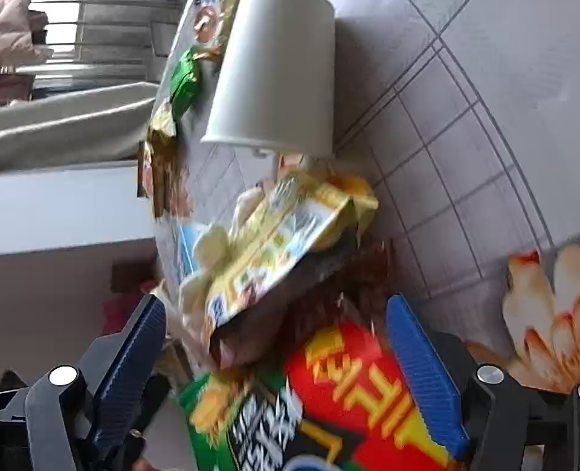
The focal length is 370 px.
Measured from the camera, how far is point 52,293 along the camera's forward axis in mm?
1135

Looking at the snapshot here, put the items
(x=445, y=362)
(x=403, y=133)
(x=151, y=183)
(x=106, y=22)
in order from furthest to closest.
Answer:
(x=106, y=22) > (x=151, y=183) > (x=403, y=133) > (x=445, y=362)

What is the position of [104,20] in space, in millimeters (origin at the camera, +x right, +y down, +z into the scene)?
(-1075, -1233, 1692)

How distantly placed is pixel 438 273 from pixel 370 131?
76mm

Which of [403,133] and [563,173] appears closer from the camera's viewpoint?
[563,173]

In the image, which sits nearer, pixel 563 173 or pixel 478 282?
pixel 563 173

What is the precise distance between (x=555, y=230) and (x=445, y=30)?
0.090m

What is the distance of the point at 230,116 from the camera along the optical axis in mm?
157

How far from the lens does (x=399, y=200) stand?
0.548ft

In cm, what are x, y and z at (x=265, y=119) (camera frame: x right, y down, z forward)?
(-1.0, -5.0, 15.4)

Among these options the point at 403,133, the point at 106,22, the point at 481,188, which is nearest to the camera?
the point at 481,188

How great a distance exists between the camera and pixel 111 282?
124.1 centimetres

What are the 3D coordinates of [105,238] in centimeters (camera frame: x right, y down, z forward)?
(-58.1, 1.8, 107.3)

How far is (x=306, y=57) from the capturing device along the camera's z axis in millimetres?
157

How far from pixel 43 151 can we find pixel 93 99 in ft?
0.989

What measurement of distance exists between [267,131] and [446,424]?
129 millimetres

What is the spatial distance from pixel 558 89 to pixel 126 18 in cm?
229.8

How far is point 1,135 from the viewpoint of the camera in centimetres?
96.2

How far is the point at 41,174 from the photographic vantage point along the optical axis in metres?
1.050

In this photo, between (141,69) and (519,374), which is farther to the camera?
(141,69)

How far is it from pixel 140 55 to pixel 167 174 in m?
2.016

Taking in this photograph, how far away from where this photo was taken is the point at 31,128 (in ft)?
3.361

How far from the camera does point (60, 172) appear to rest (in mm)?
1092
